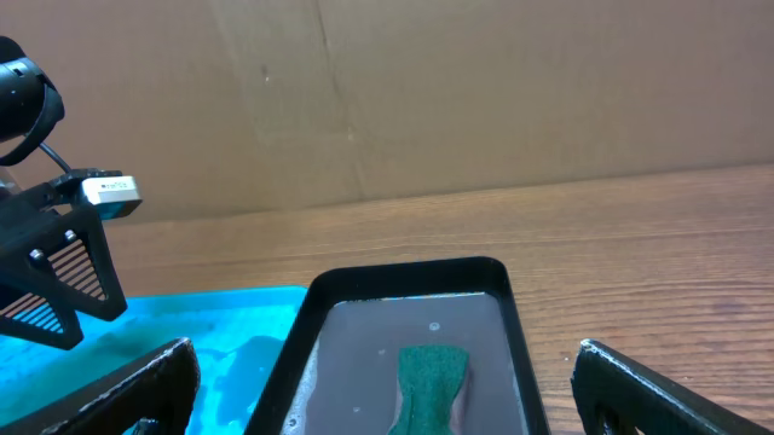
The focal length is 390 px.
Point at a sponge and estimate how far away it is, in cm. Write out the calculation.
Location: (431, 376)
Edge pixels: (399, 387), (456, 395)
Size in the image = √((456 - 399)² + (395 - 387)²) = 58 px
Physical size ≈ 3.9 cm
Distance = focal length · physical size / size in the image = 390 · 3.9 / 58 = 26.2 cm
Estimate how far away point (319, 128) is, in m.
0.597
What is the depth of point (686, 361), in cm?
28.2
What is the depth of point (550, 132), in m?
0.551
